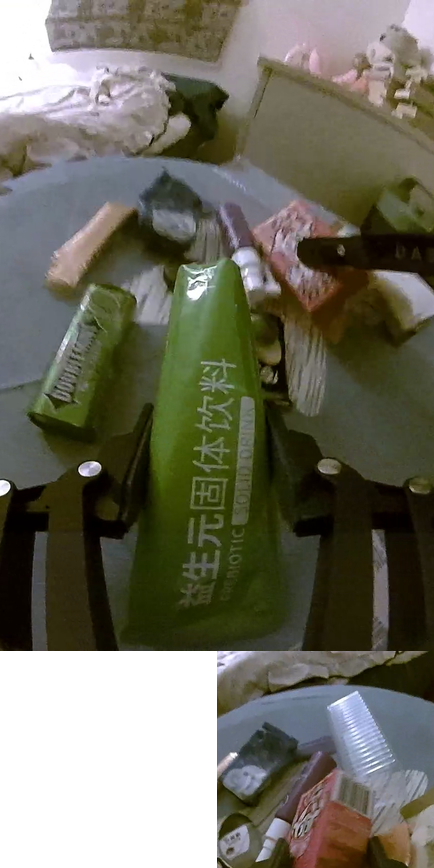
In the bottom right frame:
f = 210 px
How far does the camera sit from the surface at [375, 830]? 16.1 cm
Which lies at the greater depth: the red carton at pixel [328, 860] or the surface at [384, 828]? the surface at [384, 828]
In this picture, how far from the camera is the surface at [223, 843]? 16.0 cm
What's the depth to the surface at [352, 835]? 10.6 cm
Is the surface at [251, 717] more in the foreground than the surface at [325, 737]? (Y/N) N
